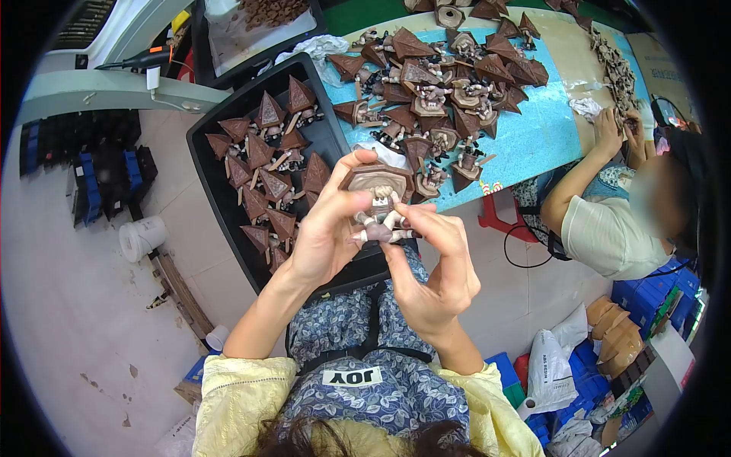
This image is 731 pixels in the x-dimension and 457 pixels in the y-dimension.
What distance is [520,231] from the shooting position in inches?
29.80

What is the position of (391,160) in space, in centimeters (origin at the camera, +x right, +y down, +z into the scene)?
(6.2, -13.0, 39.5)

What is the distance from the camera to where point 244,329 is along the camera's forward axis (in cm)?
24.5

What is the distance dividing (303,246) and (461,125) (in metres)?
0.362

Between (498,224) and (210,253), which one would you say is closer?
(498,224)

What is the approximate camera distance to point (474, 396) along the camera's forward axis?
0.201 m

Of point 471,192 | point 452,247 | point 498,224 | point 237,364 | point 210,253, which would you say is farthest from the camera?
point 210,253

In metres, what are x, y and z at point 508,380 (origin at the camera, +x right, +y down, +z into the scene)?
(1.071, 1.026, 1.158)

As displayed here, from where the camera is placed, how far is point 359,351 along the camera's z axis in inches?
14.60

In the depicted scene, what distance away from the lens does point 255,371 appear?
243 mm

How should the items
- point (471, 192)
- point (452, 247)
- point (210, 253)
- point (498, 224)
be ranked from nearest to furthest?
1. point (452, 247)
2. point (471, 192)
3. point (498, 224)
4. point (210, 253)

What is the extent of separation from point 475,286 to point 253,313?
0.225m

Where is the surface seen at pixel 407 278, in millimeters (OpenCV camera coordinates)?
(42, 37, 191)

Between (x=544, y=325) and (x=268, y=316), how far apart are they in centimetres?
187.6

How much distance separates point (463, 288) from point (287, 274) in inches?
5.88

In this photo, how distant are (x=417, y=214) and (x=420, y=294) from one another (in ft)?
0.224

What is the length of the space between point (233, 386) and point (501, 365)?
6.089ft

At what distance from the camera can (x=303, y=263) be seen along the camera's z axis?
7.38 inches

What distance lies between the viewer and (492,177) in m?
0.437

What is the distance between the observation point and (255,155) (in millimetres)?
412

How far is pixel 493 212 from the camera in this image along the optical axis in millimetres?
964

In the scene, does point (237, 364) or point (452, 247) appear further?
point (237, 364)
